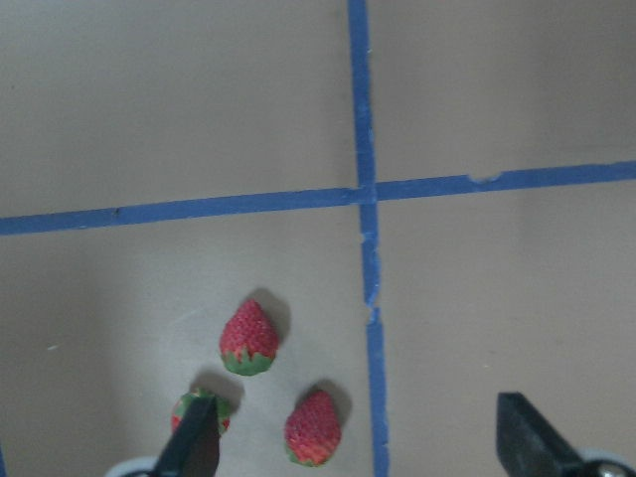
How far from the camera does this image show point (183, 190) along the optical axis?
0.249m

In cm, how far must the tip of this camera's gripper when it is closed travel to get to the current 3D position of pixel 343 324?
9.7

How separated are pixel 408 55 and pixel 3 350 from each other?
0.279 meters

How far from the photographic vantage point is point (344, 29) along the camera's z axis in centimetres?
23.4

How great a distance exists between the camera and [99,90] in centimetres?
24.3

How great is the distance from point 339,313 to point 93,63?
187 millimetres

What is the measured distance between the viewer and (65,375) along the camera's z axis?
0.266 metres

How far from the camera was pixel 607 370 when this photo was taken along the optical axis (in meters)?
0.255

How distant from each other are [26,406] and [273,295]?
16.2 cm

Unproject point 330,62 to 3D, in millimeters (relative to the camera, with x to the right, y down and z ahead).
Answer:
(6, -91, 237)

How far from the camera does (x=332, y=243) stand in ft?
0.821

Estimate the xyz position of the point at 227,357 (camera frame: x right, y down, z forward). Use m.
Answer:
(-0.049, 0.063, 0.247)

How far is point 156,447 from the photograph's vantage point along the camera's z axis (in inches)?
10.62

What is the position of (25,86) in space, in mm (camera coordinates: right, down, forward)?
(-157, -82, 245)

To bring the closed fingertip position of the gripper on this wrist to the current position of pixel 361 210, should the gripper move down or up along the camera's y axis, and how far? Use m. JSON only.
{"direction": "up", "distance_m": 0.074}

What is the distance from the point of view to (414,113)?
0.239 m

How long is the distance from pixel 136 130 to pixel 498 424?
21.7cm

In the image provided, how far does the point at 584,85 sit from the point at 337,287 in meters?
0.164

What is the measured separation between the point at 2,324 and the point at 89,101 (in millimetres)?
137

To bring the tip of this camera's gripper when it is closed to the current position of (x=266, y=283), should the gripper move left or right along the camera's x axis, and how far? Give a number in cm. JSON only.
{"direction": "left", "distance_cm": 4.1}

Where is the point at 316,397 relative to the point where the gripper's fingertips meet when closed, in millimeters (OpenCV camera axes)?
(-14, 30, 96)

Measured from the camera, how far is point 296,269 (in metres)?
0.253
